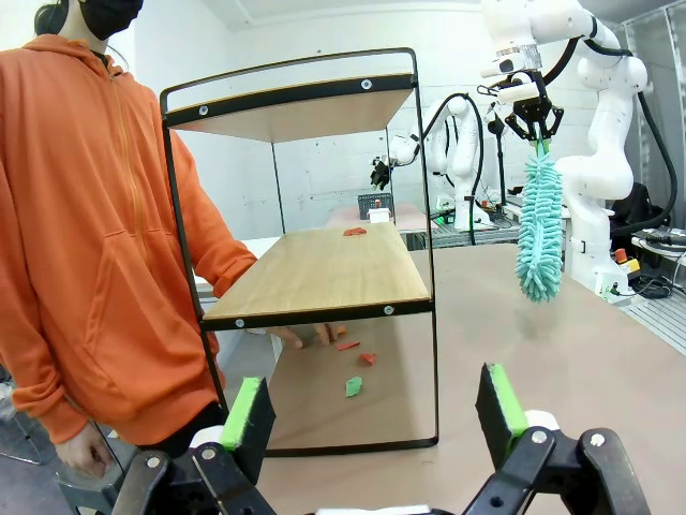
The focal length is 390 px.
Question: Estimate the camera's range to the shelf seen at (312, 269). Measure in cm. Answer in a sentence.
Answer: The distance between the camera and the shelf seen at (312, 269) comes out to 43.8 cm.

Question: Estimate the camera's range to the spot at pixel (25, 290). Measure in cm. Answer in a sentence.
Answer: The distance between the camera and the spot at pixel (25, 290) comes out to 33.5 cm.

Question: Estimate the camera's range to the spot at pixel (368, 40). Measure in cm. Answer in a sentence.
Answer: The distance between the camera and the spot at pixel (368, 40) comes out to 316.8 cm.

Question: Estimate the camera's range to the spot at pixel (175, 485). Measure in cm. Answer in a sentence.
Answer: The distance between the camera and the spot at pixel (175, 485) comes out to 8.7 cm.

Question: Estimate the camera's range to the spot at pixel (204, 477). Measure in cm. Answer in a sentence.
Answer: The distance between the camera and the spot at pixel (204, 477) comes out to 8.5 cm.

